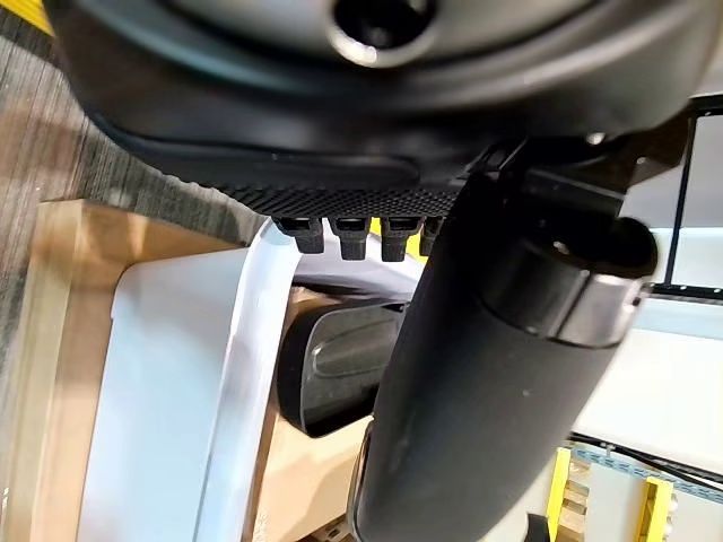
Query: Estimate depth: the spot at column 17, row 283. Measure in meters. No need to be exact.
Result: roughly 0.45 m
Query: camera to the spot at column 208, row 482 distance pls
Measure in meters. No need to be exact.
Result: roughly 0.26 m
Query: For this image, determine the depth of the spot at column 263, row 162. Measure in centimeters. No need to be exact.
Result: roughly 6 cm
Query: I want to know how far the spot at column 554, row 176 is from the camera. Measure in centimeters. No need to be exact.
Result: roughly 6 cm
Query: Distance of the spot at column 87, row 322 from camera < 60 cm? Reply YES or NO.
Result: YES
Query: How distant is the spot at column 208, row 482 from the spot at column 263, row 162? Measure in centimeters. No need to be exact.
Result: roughly 28 cm
